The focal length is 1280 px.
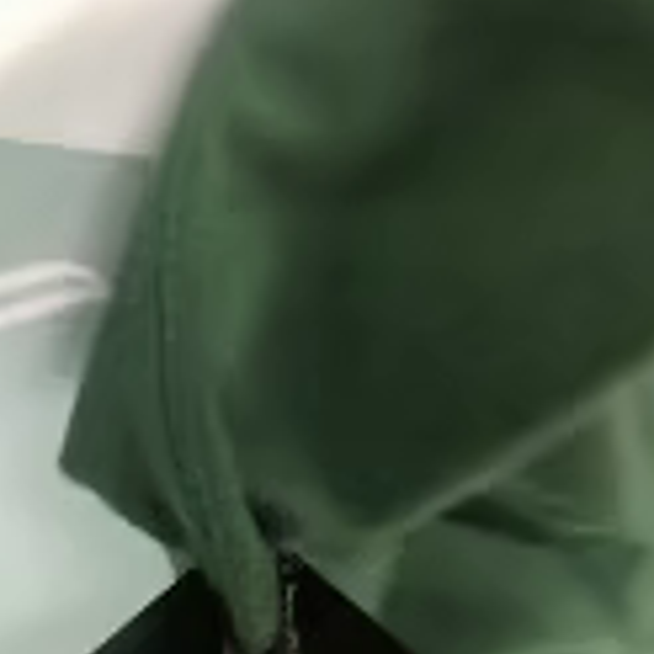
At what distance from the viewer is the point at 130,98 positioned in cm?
15.7

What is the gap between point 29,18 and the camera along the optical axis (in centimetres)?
14.2

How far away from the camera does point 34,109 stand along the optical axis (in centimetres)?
14.9

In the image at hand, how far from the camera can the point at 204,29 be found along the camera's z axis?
15.8 cm

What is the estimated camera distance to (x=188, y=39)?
0.517ft
